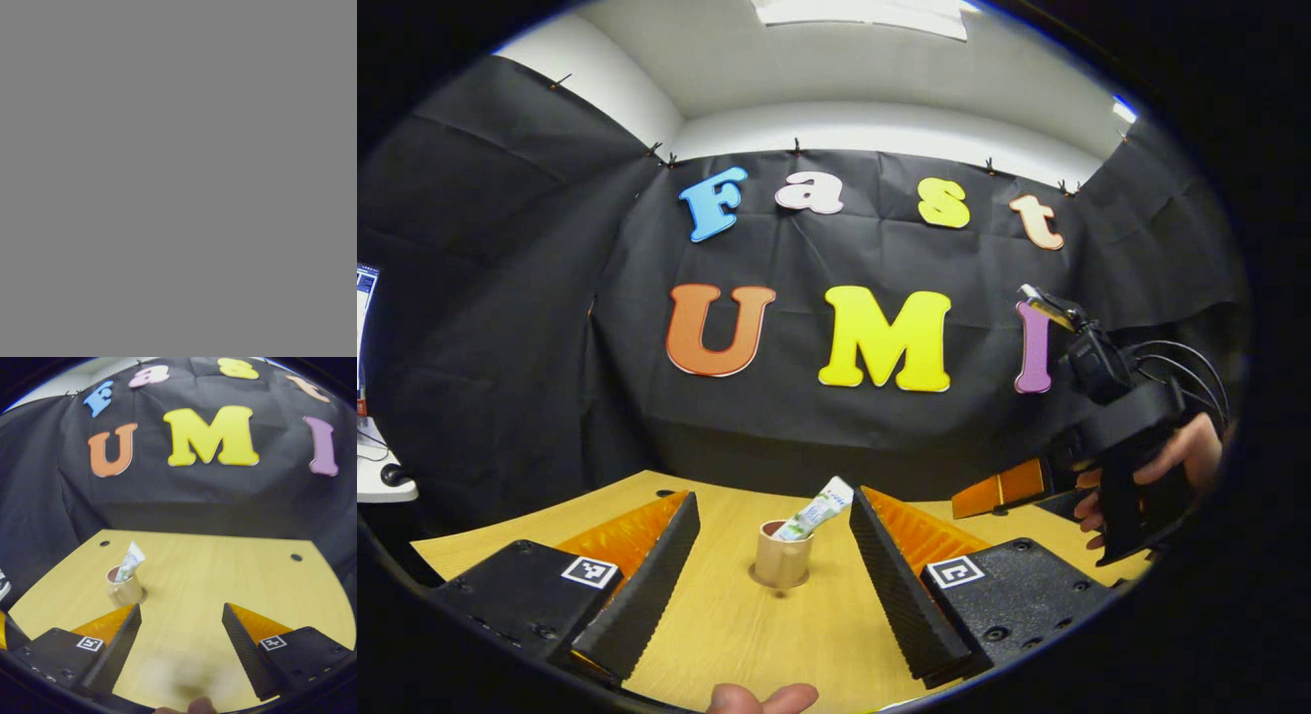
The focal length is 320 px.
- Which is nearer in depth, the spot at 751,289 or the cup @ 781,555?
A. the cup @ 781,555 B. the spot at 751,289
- A
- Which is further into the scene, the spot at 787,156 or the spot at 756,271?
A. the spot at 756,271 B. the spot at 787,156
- B
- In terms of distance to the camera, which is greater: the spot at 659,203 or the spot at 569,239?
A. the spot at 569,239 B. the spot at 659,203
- B
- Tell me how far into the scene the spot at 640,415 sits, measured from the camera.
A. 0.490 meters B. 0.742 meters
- B
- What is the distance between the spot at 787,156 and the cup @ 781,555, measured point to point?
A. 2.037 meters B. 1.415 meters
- B
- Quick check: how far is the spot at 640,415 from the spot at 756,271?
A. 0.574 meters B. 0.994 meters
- A
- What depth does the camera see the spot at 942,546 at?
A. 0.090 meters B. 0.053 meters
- A
